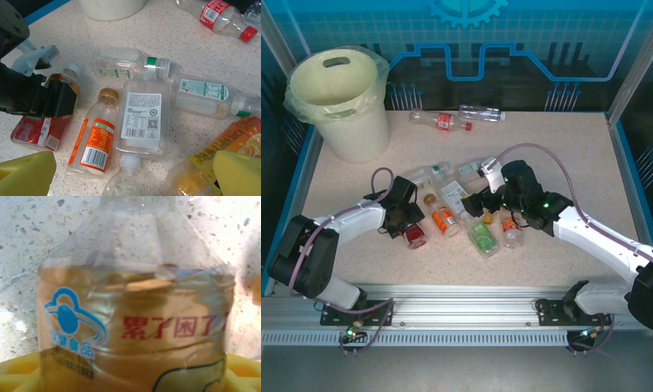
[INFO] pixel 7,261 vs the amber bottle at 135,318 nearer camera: the amber bottle at 135,318
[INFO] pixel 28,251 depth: 7.8 centimeters
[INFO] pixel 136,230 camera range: 8.8 centimeters
